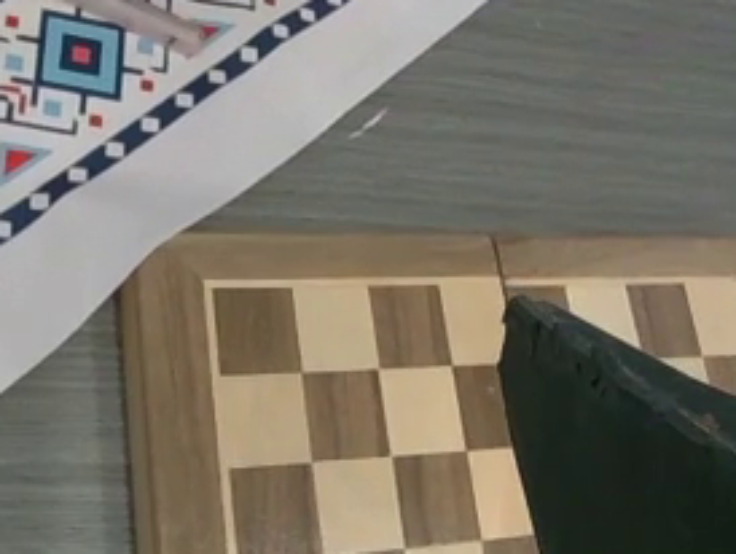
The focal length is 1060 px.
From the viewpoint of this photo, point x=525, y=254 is 0.42 metres away.
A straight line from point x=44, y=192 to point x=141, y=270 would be 0.05 metres long.
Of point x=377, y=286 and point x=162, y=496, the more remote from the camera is point x=377, y=286.
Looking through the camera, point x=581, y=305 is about 0.43 metres away.
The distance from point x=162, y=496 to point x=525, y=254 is 0.17 metres.
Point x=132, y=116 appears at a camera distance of 0.39 metres.
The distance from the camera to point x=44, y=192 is 0.36 metres.
